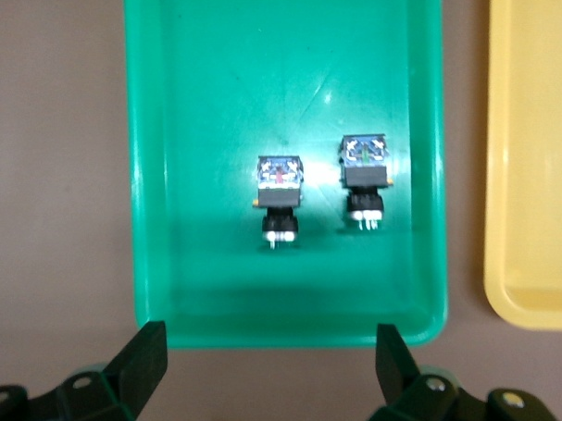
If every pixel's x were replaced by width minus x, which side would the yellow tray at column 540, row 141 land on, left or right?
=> left
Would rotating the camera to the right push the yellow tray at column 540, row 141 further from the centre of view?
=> no
